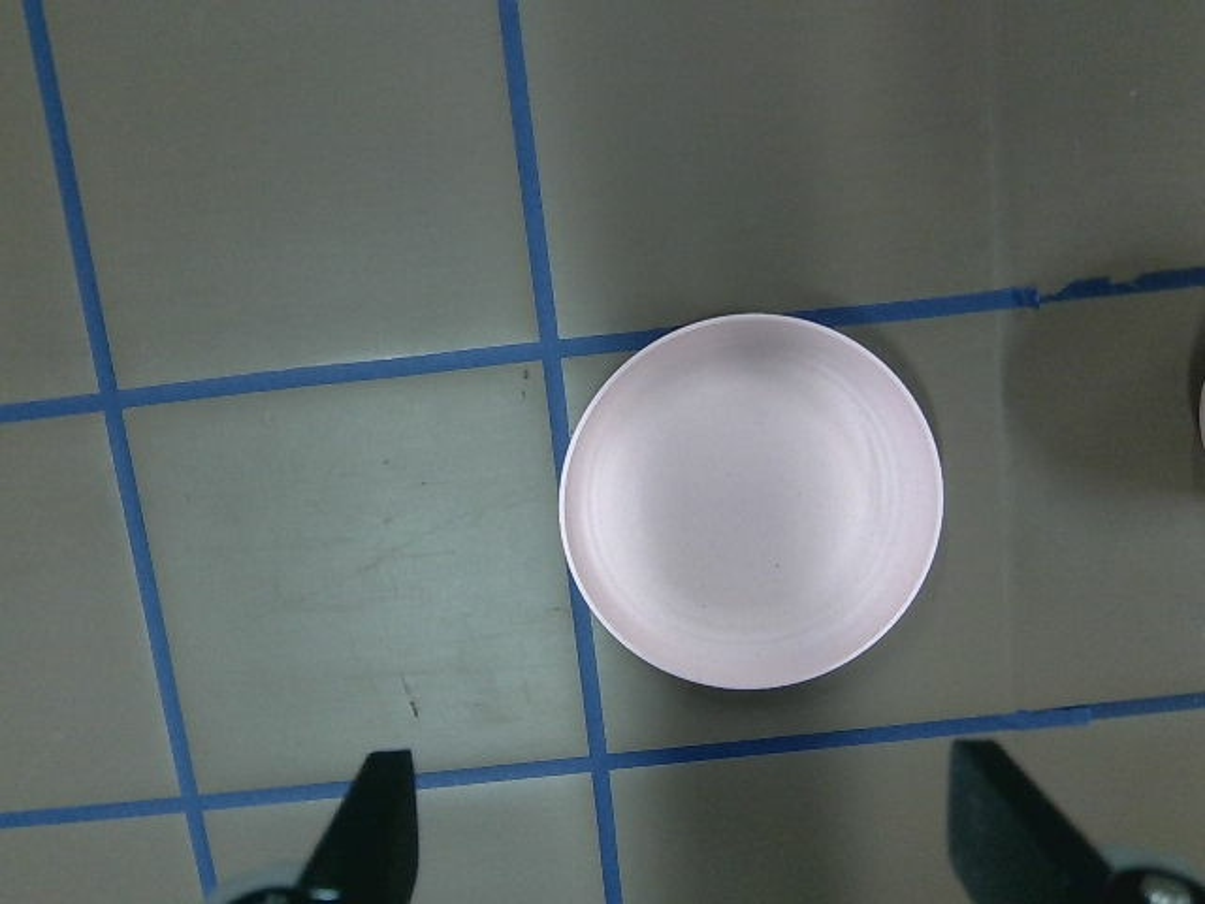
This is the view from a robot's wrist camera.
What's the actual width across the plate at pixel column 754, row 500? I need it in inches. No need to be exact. Around 8 in
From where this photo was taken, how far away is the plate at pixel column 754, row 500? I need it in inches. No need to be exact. Around 19 in
